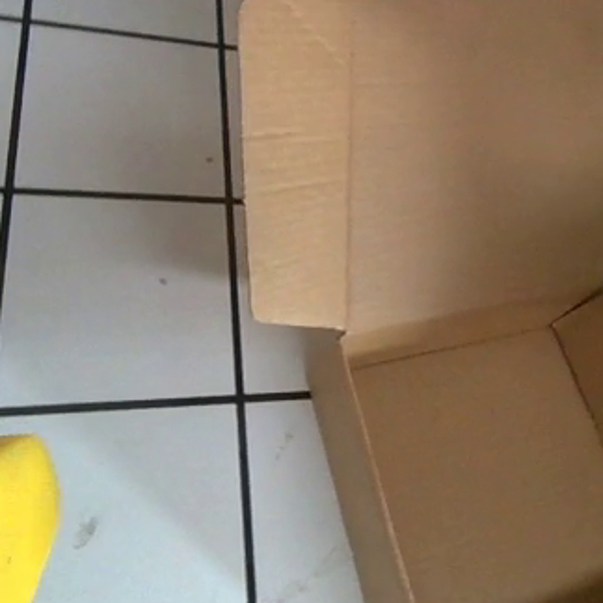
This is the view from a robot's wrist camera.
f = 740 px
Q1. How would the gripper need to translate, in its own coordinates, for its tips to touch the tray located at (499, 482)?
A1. To touch the tray located at (499, 482), the robot must shift its gripper 4.2 cm to the right, 20.4 cm down and 18.7 cm forward.

